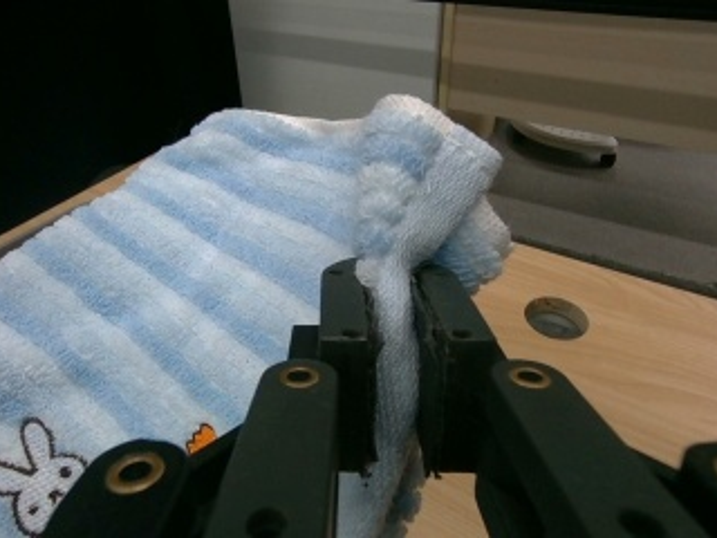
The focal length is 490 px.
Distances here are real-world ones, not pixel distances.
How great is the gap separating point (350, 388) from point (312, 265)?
2.28 inches

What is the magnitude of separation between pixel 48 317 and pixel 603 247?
1.503 metres

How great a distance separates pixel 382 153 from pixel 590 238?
1493 mm

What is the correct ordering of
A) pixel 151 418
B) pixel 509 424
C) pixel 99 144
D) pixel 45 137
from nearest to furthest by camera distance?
pixel 509 424
pixel 151 418
pixel 45 137
pixel 99 144

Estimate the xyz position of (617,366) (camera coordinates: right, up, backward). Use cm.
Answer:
(18.9, -7.2, -36.2)

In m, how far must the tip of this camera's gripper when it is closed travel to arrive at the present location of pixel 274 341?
0.027

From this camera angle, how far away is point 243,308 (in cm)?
12.5

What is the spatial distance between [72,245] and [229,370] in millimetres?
68

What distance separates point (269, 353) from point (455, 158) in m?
0.059

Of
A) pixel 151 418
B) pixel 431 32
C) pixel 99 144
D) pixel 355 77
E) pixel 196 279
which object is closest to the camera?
pixel 151 418

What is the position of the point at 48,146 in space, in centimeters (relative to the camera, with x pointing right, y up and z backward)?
(-71.4, 28.1, -108.9)

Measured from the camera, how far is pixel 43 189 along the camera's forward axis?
112.6 cm

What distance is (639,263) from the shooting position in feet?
4.413

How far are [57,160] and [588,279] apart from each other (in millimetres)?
1171

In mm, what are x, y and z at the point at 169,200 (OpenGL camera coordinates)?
(-62, 22, -157)

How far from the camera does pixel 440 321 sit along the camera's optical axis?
0.268 feet

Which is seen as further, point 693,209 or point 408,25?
point 693,209

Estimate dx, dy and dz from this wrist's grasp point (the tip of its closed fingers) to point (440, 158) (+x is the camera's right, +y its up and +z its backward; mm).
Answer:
(11, 28, 15)

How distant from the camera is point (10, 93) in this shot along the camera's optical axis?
38.51 inches

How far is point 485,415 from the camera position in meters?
0.073

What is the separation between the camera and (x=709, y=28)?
1.048m

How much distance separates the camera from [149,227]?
0.148 metres

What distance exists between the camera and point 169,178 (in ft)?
0.534

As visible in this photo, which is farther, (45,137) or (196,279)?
(45,137)

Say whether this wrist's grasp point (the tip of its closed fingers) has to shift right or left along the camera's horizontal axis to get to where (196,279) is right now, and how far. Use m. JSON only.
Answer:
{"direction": "left", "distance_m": 0.050}

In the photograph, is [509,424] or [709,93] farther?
[709,93]

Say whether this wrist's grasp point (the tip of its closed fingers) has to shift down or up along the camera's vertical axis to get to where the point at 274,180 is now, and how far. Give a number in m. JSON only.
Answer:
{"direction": "up", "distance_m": 0.036}
